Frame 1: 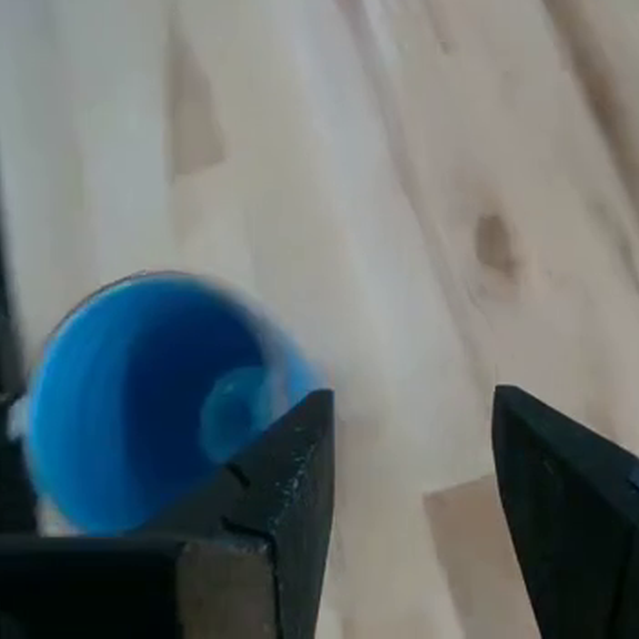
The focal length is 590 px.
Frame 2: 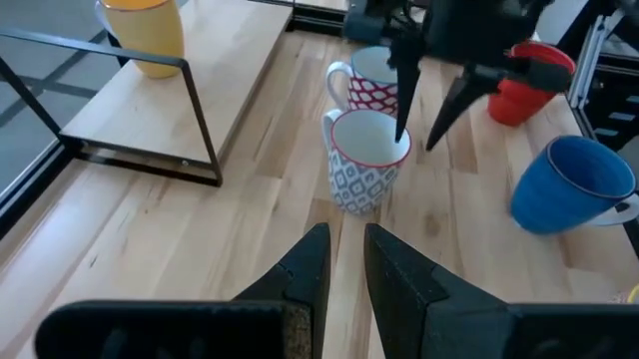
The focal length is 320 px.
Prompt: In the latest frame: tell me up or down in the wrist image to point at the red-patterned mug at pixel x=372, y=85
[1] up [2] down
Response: 1

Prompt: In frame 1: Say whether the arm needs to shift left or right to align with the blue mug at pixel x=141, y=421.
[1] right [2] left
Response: 2

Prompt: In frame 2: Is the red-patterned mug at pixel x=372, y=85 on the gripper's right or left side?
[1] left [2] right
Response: 2

